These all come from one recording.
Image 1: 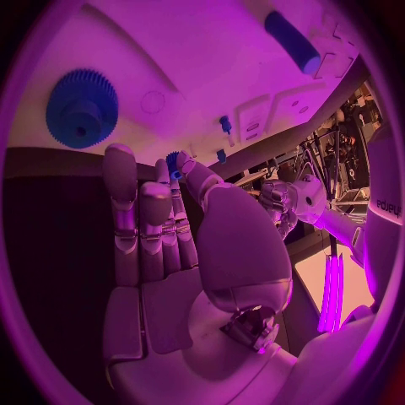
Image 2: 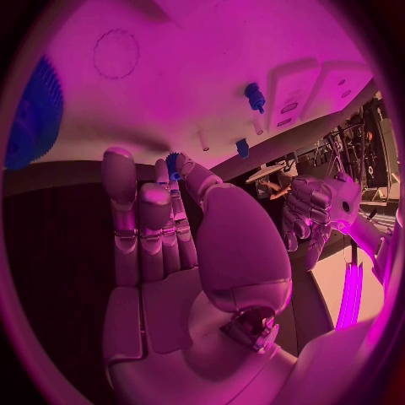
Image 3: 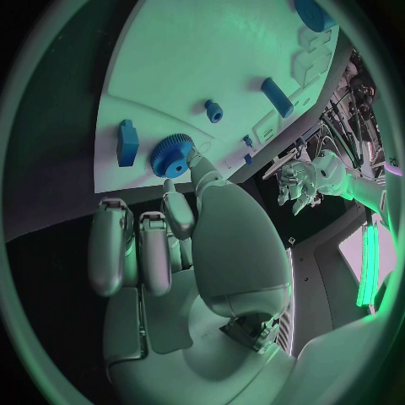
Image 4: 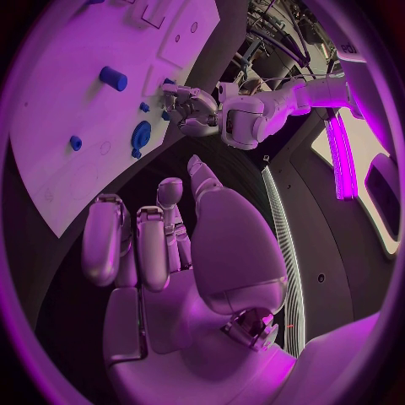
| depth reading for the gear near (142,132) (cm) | 22.3 |
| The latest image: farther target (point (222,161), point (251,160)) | point (251,160) |
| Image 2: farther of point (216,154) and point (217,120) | point (216,154) |
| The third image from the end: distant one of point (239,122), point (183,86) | point (239,122) |
